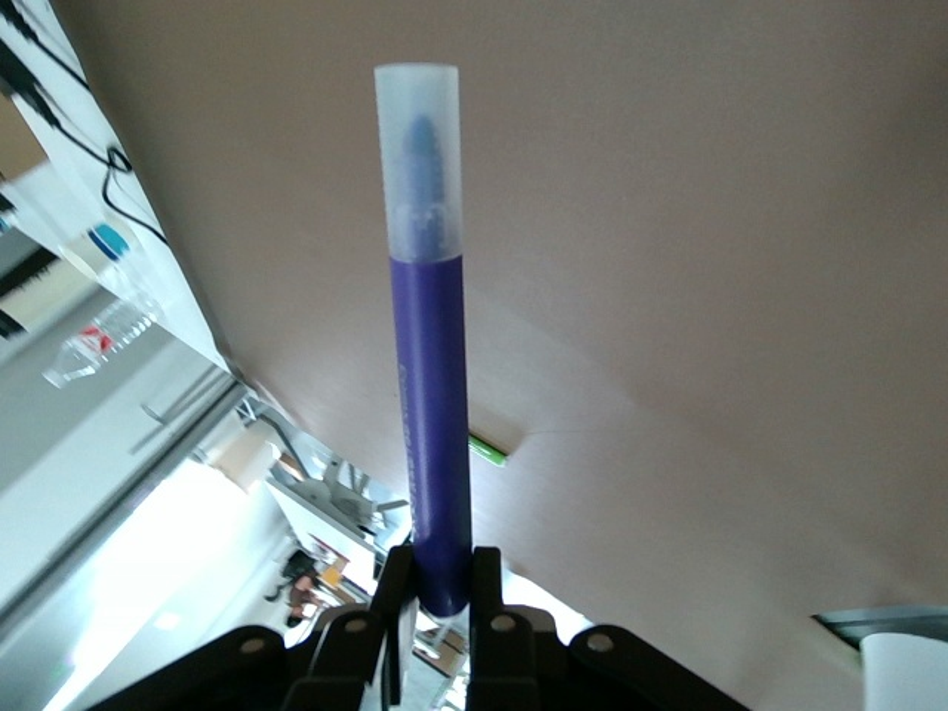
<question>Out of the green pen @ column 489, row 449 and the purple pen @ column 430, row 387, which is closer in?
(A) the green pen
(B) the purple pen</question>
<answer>B</answer>
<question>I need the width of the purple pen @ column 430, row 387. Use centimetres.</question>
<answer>1.5 centimetres</answer>
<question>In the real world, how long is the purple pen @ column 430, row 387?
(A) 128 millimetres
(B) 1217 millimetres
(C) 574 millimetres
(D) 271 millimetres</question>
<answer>A</answer>
